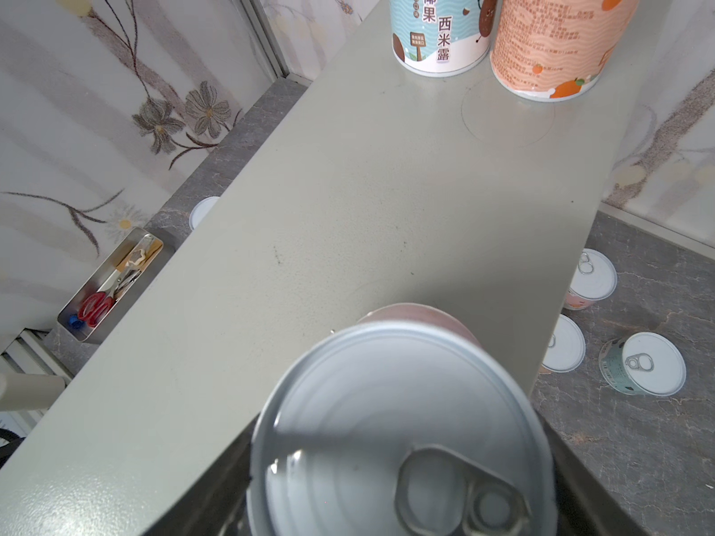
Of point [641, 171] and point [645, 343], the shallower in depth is point [645, 343].
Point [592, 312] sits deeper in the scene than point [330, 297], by 27.2 centimeters.
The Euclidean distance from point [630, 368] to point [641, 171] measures 30.2 centimeters.
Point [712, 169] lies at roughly 37.2 centimeters from the camera.
